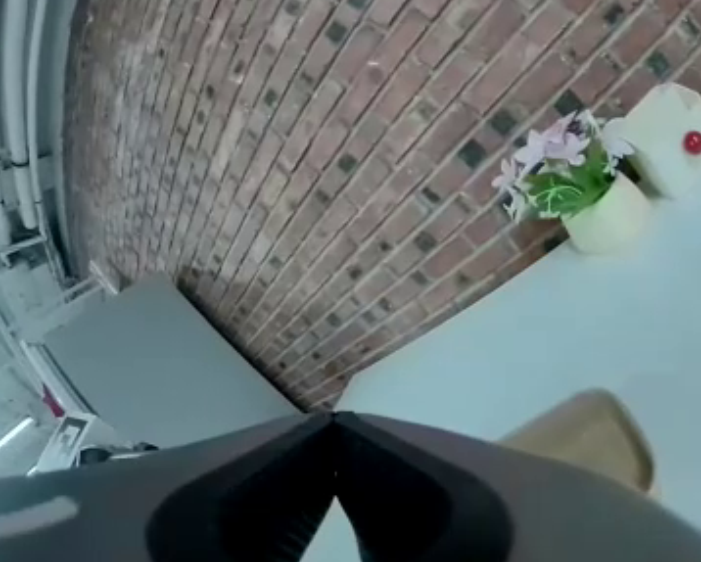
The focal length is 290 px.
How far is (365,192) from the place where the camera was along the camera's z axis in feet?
1.94

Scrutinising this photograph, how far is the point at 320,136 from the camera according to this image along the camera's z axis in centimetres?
56.6

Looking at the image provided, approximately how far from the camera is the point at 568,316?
338 mm

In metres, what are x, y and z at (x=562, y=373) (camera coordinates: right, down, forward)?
(0.238, 0.104, 0.289)

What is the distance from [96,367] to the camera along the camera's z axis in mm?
675

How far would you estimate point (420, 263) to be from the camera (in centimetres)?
61.8

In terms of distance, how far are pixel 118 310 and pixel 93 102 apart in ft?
2.71

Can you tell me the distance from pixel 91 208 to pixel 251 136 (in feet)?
3.95

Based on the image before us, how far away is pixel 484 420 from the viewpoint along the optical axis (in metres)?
0.34

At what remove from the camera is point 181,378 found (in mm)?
824

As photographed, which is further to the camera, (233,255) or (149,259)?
(149,259)

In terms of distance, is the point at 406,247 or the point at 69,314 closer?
the point at 406,247

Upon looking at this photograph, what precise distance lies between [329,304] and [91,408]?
0.73 m

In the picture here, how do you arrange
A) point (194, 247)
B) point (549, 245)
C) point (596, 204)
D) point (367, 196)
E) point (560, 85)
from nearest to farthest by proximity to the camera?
point (596, 204)
point (560, 85)
point (549, 245)
point (367, 196)
point (194, 247)

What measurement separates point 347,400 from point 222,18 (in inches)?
38.45

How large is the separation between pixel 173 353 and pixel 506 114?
1.06m

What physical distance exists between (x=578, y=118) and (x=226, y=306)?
1.06m

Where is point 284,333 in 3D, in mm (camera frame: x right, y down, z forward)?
(-209, 171, 929)

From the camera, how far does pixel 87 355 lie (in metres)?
0.67

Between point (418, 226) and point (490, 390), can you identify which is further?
point (418, 226)

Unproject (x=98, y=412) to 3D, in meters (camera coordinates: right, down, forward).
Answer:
(-0.681, 0.367, 0.621)

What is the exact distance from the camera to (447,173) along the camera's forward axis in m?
0.51

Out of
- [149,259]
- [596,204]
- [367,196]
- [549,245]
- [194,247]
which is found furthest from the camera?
[149,259]
